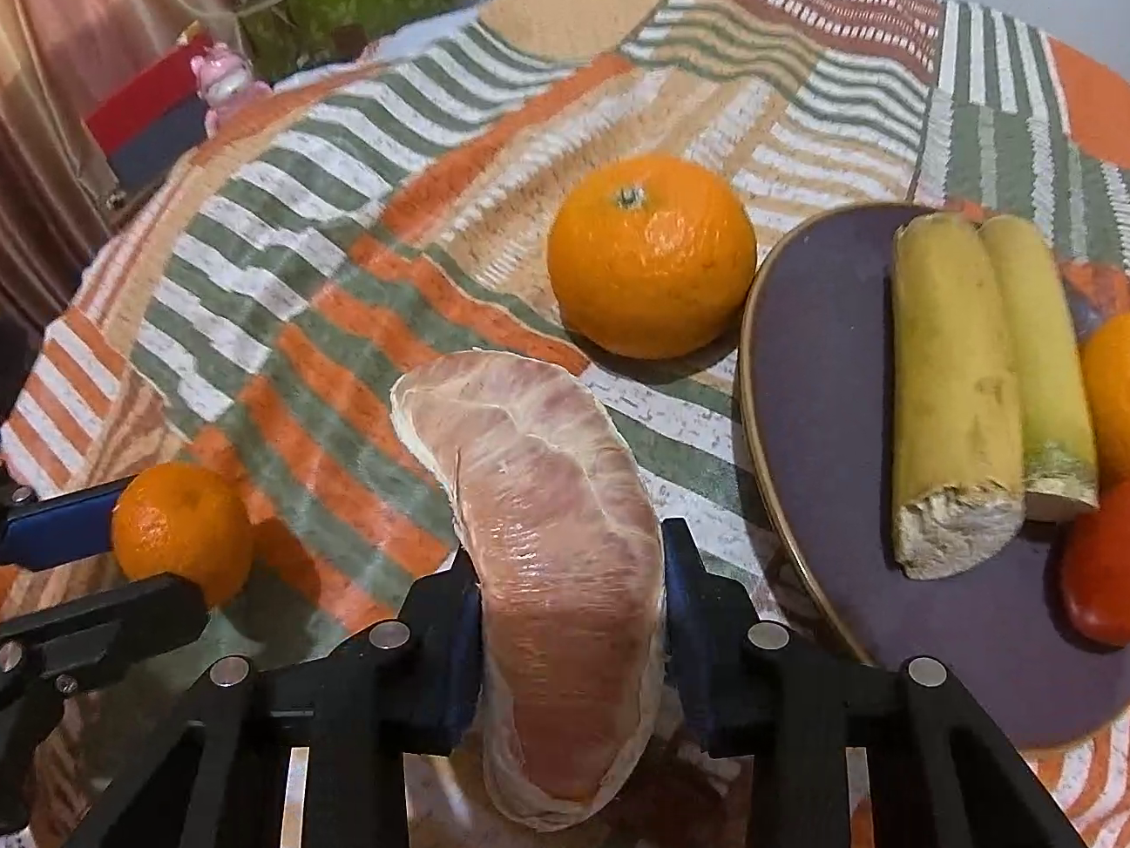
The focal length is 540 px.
Q: Going from the bottom of the image toward the top, which do you get to later: the peeled pomelo segment or the large orange seen at 652,254?
A: the large orange
Q: If the screen darkens row by row starting at the bottom, which of the peeled pomelo segment or the large orange seen at 652,254 goes dark first?
A: the peeled pomelo segment
